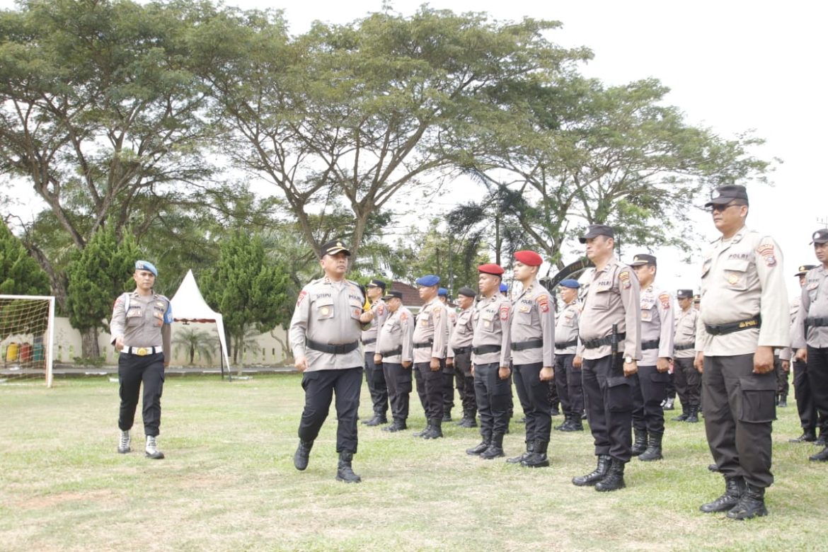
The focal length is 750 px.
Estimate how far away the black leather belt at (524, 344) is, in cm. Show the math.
Endpoints: (510, 347), (542, 342)
Physical span ≈ 29.0 cm
Span in the image = sqrt((542 - 510)^2 + (347 - 342)^2) = 32 px
Depth = focal length * physical span / span in the image = 750 * 29.0 / 32 = 679.7 cm
